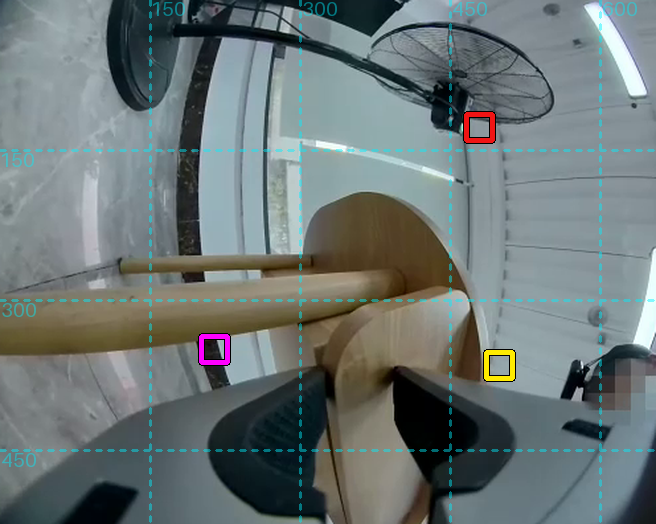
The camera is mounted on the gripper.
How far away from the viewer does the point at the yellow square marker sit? About 202.2 centimeters.
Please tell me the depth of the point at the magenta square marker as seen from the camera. About 89.8 centimeters.
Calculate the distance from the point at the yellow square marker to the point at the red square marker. About 328.7 centimeters.
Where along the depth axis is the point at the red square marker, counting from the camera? About 177.4 centimeters.
